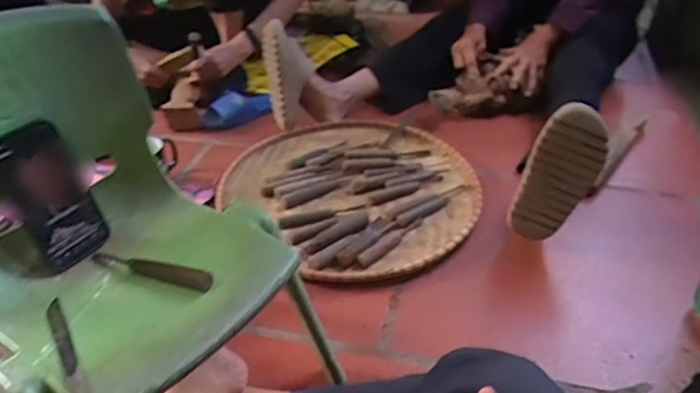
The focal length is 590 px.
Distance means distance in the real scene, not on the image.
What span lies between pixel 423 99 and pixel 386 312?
0.673m

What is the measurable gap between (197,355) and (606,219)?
788mm

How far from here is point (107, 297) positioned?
0.619 m

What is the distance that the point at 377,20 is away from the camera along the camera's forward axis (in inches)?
65.20

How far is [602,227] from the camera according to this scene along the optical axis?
1.033 meters

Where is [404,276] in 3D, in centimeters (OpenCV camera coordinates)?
(8.7, 12.8, 94.0)

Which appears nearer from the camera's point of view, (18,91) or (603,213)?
(18,91)

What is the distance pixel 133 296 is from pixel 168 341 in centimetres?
9.0

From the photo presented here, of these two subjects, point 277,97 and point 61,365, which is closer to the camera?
point 61,365

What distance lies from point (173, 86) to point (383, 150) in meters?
0.525

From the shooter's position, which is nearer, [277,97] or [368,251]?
[368,251]

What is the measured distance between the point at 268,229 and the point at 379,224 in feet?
1.333

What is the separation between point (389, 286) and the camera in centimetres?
93.5

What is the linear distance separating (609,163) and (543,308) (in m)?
0.409

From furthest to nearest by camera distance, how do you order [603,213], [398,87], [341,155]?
[398,87] > [341,155] > [603,213]

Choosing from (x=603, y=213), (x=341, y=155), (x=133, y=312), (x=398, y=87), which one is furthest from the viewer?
(x=398, y=87)

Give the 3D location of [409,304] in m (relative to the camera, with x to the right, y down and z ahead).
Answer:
(0.091, 0.166, 0.908)

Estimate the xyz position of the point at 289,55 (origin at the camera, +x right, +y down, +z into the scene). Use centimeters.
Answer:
(-11.7, -27.6, 115.1)

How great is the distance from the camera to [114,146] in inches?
27.64

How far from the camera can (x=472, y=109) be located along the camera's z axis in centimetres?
133.0

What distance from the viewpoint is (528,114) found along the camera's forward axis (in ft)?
4.193

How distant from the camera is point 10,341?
1.847 feet

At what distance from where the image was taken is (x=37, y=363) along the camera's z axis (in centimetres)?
53.1
